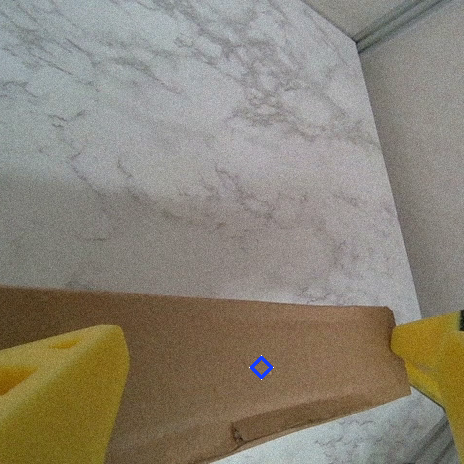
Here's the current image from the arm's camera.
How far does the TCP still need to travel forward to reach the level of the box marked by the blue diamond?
0.030 metres

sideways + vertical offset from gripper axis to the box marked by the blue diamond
0.008 metres to the left / 0.043 metres down

